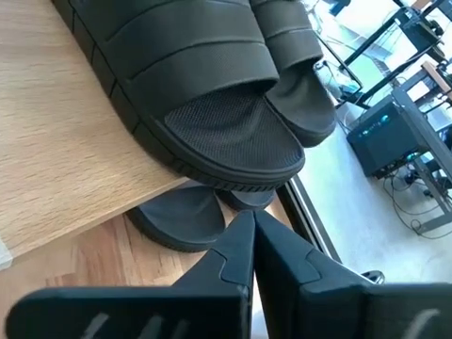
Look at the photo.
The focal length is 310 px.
Does the end effector need a leftward or rightward shift to align with the top wooden board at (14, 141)?
1: right
2: left
2
I need the approach-axis distance from the fingertips to the top wooden board.
0.030 meters
From the hand camera, give the top wooden board's vertical offset from the gripper centerline.
1: up 0.022 meters
2: down 0.022 meters
1
